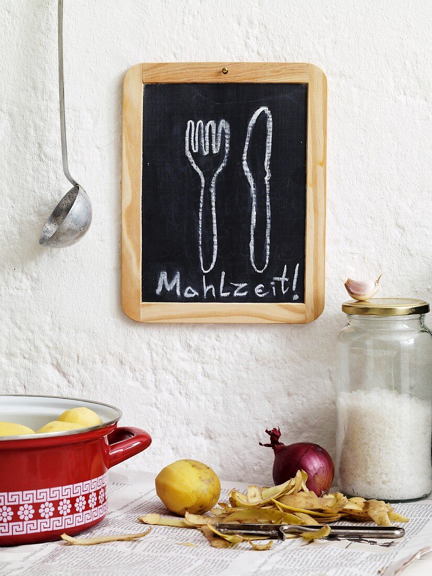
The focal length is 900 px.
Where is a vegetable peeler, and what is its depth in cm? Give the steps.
Position in the image: (295, 529)
Edge pixels: (216, 529), (404, 532)
Size in the image = sqrt((404 - 216)^2 + (532 - 529)^2) = 188 px
Actual size ≈ 18.3 cm
Depth = focal length * actual size / size in the image = 900 * 18.3 / 188 = 87.6 cm
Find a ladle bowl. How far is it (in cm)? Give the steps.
Position in the image: (68, 220)
Edge pixels: (50, 247), (85, 192)
Size in the image = sqrt((85 - 50)^2 + (247 - 192)^2) = 65 px
Actual size ≈ 7.6 cm
Depth = focal length * actual size / size in the image = 900 * 7.6 / 65 = 105.2 cm
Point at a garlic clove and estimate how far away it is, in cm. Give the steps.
Position in the image: (362, 288)
Edge pixels: (346, 290), (378, 286)
Size in the image = sqrt((378 - 346)^2 + (290 - 286)^2) = 32 px
Actual size ≈ 3.6 cm
Depth = focal length * actual size / size in the image = 900 * 3.6 / 32 = 101.2 cm
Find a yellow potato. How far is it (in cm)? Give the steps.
Position in the image: (188, 487)
Edge pixels: (155, 482), (220, 493)
Size in the image = sqrt((220 - 155)^2 + (493 - 482)^2) = 66 px
Actual size ≈ 6.8 cm
Depth = focal length * actual size / size in the image = 900 * 6.8 / 66 = 92.7 cm
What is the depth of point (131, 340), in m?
1.081
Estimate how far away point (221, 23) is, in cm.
106.4
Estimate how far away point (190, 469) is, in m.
0.937
